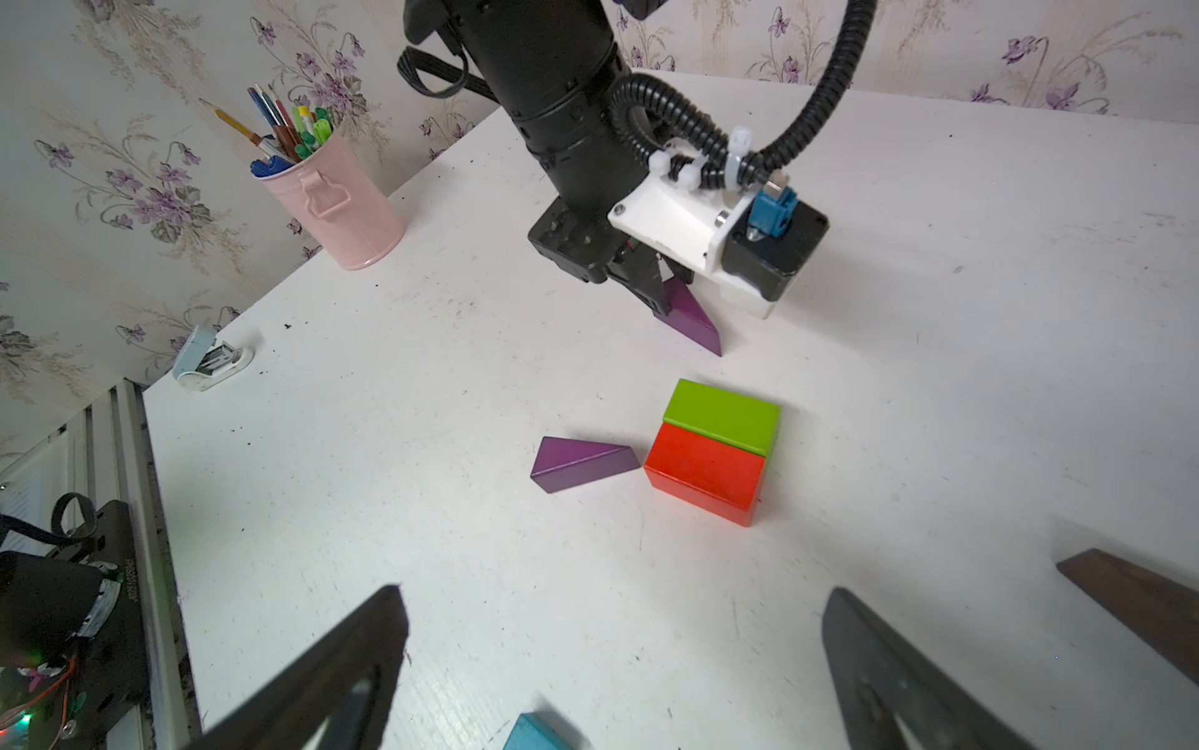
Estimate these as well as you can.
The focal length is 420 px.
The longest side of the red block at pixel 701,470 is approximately 59 mm.
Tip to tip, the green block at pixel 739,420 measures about 60 mm.
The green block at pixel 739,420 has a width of 28 mm.
